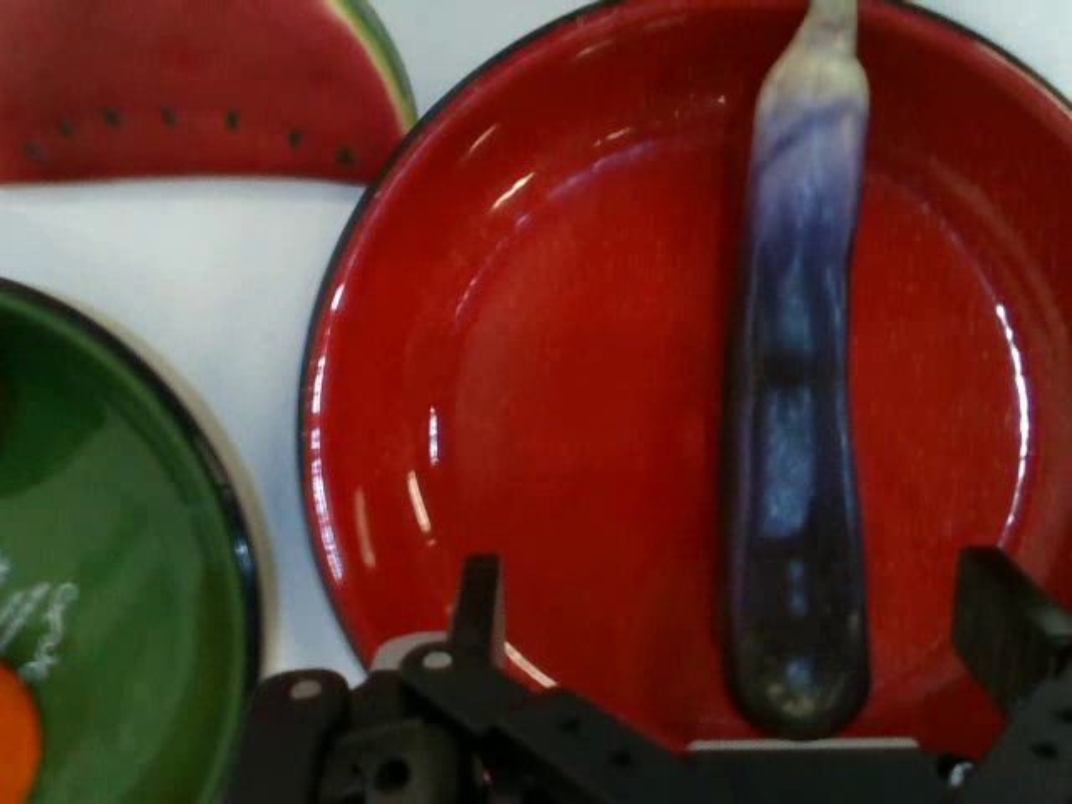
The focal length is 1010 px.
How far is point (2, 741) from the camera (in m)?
0.323
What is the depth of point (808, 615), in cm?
27.8
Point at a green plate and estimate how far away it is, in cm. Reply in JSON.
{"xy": [143, 555], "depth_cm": 32.9}
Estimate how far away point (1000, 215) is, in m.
0.297
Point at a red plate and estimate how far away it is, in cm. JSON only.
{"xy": [553, 371], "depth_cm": 31.6}
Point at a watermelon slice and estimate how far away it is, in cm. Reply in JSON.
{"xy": [186, 86], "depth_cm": 31.6}
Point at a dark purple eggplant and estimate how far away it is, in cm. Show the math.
Position in the image: (791, 454)
Edges: (726, 369), (846, 369)
Size in pixels = 846 - 726 = 120 px
Actual size ≈ 3.3 cm
Distance from the camera = focal length * actual size / size in pixels = 1010 * 3.3 / 120 = 27.8 cm
